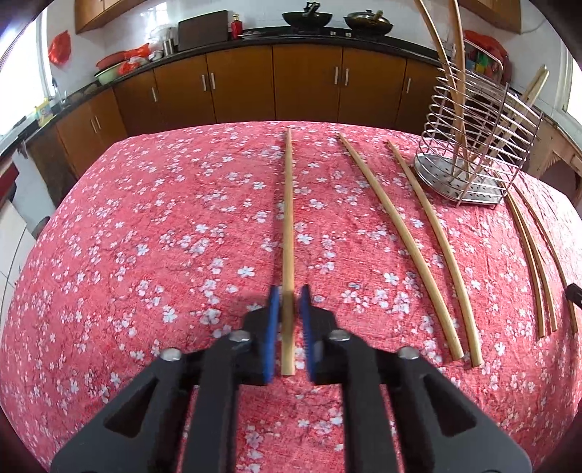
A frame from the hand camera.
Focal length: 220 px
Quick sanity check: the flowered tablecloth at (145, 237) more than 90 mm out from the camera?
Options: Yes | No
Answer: Yes
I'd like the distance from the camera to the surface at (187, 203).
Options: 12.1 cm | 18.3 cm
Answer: 18.3 cm
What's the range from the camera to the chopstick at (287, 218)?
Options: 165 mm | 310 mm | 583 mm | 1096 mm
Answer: 165 mm
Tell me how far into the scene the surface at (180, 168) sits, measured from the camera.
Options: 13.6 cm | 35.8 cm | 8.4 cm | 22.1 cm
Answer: 22.1 cm
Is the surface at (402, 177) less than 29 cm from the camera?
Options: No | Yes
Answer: Yes
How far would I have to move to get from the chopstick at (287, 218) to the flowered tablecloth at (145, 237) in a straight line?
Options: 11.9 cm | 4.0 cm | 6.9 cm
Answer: 11.9 cm
